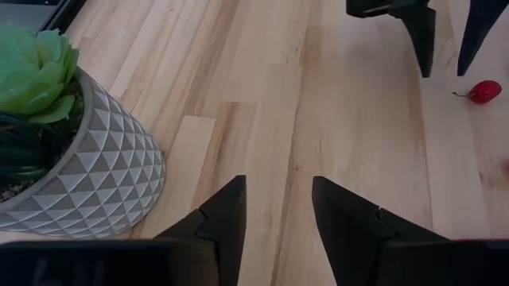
1. Is moving up or moving down in the wrist cam view what aims the gripper at the red cherry? Tell me briefly.
Up in the wrist-cam view.
2. Up or down, going by the wrist camera, to point the end effector at the white patterned plant pot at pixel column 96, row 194? Tell me briefly.
Down, toward the white patterned plant pot.
3. Determine the left-right offset of the white patterned plant pot from the fingertips. Tell me briefly.
Maybe 131 mm to the left.
4. What's the camera depth reading for the red cherry? Tell me briefly.
The depth is 270 mm.
5. Along the line the hand is pointing, how far ahead of the fingertips does the white patterned plant pot lie? Tell me briefly.
About 72 mm.
6. What's the left-right separation from the fingertips to the red cherry? Tell me briefly.
234 mm to the right, roughly.
